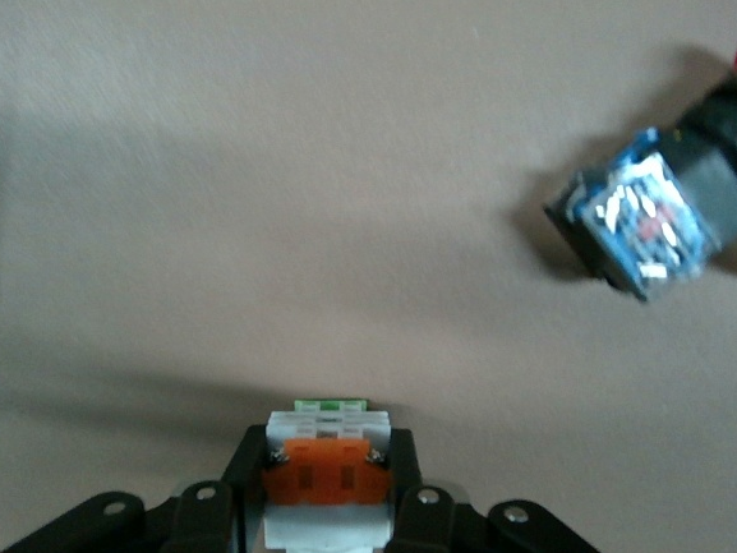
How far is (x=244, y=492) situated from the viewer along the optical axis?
121 mm

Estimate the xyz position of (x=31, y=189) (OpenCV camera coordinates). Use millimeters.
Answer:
(-99, -25, 143)

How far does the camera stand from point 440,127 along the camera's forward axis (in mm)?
148

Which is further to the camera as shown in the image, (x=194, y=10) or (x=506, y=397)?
(x=506, y=397)

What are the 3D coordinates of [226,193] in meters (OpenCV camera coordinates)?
(-0.042, -0.025, 0.147)

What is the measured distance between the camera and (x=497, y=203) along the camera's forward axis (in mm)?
153

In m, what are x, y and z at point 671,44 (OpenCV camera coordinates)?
(0.090, -0.069, 0.149)

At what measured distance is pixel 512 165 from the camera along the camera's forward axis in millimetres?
151

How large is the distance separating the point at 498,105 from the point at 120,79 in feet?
0.36

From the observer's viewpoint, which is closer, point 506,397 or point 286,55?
point 286,55

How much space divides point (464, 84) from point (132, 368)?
133 millimetres

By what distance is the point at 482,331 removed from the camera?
0.522 feet

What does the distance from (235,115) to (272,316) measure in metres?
0.06

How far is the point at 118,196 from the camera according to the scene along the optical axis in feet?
0.47

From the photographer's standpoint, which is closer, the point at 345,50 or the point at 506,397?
the point at 345,50

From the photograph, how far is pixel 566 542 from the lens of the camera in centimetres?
10.0

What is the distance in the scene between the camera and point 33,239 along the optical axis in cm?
14.5

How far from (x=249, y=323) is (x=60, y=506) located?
0.293 ft

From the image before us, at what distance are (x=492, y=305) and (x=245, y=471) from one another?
0.09m

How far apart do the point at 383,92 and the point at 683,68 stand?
0.297ft

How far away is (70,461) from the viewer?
6.17 inches
